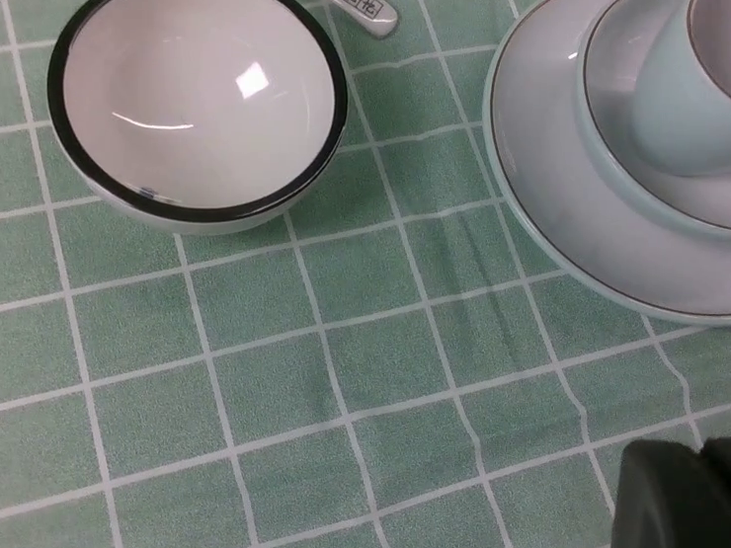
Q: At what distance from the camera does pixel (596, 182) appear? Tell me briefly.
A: Roughly 39.4 centimetres.
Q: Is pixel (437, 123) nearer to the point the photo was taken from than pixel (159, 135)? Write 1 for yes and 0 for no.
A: 0
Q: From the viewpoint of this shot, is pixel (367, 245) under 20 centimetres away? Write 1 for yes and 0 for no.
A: 0
